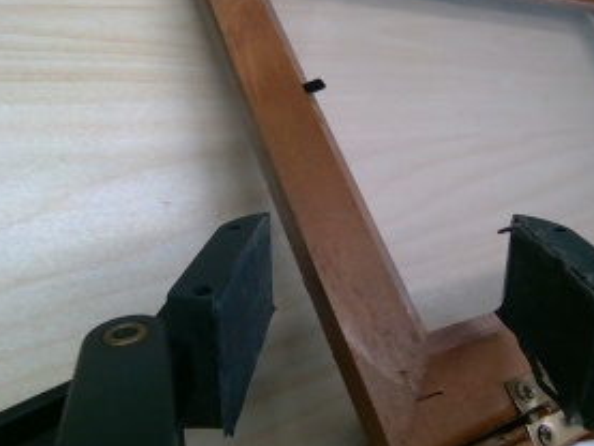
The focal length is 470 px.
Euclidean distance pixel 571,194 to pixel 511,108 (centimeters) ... 5
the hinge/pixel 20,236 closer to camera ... hinge
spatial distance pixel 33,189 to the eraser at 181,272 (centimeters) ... eraser not found
